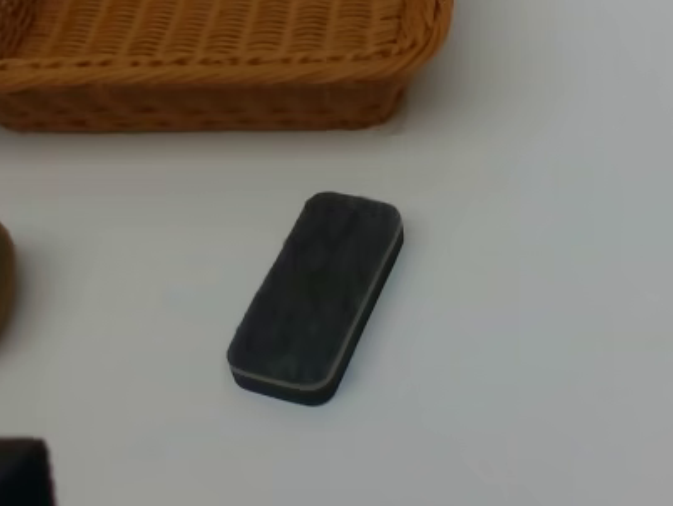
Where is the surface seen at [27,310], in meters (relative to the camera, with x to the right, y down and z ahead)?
(-0.152, 0.028, 0.506)

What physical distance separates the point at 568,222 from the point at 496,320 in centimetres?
7.0

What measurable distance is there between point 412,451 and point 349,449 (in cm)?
2.7

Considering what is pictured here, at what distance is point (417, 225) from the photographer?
1.664 ft

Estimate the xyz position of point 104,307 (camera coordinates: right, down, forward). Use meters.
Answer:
(-0.113, 0.026, 0.500)

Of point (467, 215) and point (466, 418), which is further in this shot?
point (467, 215)

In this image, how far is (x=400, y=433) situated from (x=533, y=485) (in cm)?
5.9

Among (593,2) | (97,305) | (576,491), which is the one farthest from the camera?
(593,2)

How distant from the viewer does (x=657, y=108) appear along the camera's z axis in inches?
21.22

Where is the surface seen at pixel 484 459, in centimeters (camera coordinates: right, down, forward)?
(6.1, 8.5, 41.8)

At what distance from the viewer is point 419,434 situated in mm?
430

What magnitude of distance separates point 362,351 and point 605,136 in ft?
0.597

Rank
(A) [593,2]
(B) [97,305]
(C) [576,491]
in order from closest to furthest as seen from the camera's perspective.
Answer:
1. (C) [576,491]
2. (B) [97,305]
3. (A) [593,2]

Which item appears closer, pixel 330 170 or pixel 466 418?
pixel 466 418

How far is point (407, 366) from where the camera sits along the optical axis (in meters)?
0.453

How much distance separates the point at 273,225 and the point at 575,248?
0.502ft

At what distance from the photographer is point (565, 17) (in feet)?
1.966

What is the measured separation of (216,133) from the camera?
573 mm

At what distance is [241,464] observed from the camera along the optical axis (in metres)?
0.433

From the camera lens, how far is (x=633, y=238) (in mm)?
483

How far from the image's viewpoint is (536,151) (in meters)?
0.530

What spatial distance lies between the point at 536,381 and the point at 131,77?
24.9 centimetres

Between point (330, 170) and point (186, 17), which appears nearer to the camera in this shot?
point (330, 170)
